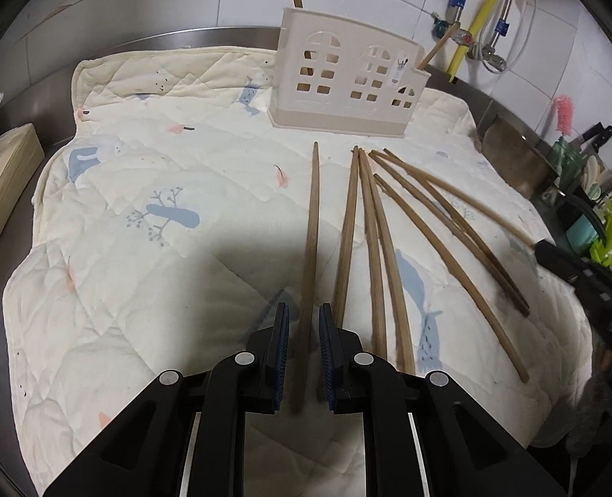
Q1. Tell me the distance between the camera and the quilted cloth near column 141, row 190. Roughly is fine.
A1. The camera is 17 cm from the quilted cloth near column 141, row 190.

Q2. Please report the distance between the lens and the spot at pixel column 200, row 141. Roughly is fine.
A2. Estimated at 22 cm.

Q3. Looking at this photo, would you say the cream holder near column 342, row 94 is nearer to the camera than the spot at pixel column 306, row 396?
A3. no

